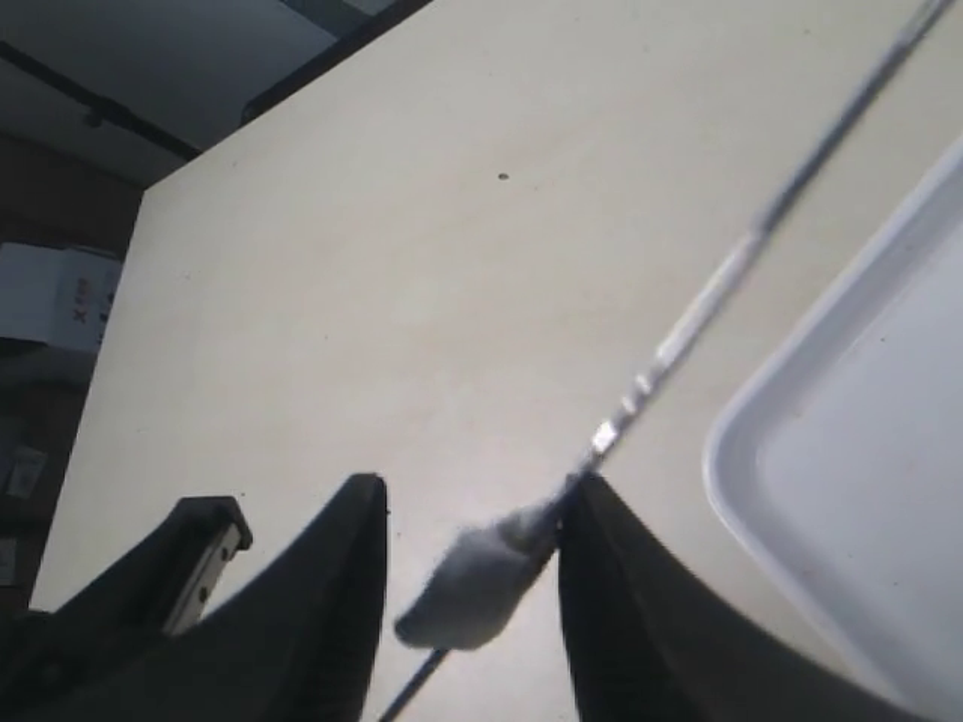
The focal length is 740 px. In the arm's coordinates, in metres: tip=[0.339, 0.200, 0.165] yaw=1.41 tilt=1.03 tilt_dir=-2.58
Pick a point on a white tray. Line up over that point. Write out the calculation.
White tray: pixel (834, 458)
Going straight down, the gripper lands at: (885, 567)
Error right in the picture ≈ -0.011 m
Error up in the picture ≈ 0.037 m
Picture right, in the arm's axes = (cos(yaw), sin(yaw)) = (cos(1.41), sin(1.41)) = (0.160, 0.987)
Picture up, in the arm's axes = (-sin(yaw), cos(yaw)) = (-0.987, 0.160)
Move = error right · picture right + error up · picture up = -0.011 · (0.160, 0.987) + 0.037 · (-0.987, 0.160) = (-0.038, -0.005) m
New position = tip + move = (0.339, 0.200) + (-0.038, -0.005) = (0.301, 0.195) m
Distance to move = √((-0.038)² + (-0.005)²) = 0.038 m
Lined up to begin with (within 0.02 m)? 0.038 ≥ 0.02, so no
